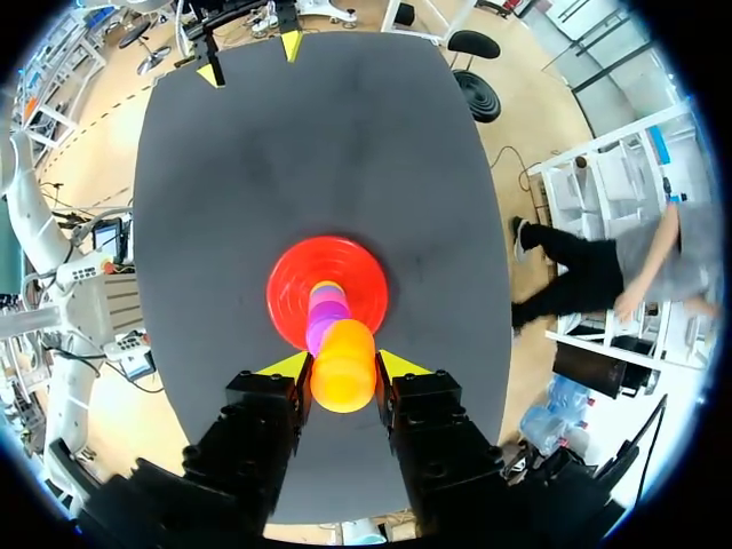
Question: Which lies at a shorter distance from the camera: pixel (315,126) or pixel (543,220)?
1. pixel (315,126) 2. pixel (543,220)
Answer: 1

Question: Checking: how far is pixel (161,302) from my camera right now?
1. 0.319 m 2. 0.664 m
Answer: 1

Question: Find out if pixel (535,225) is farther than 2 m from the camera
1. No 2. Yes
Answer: 1

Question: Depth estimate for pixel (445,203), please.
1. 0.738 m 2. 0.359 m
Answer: 2

